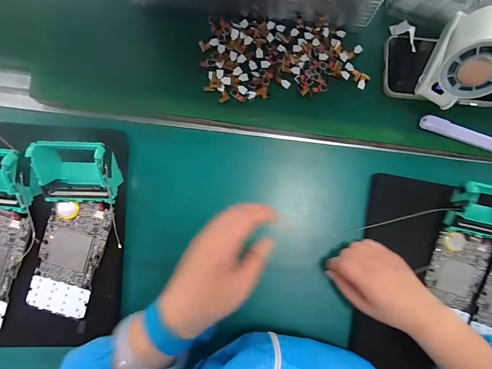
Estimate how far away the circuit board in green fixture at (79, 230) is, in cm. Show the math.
Opposite edges: (74, 141), (75, 320)
Actual span ≈ 18.6 cm
Span in pixels = sqrt((75 - 74)^2 + (320 - 141)^2) = 179 px
Focal length ≈ 260 px
Distance = focal length * actual span / span in pixels = 260 * 18.6 / 179 = 27.0 cm
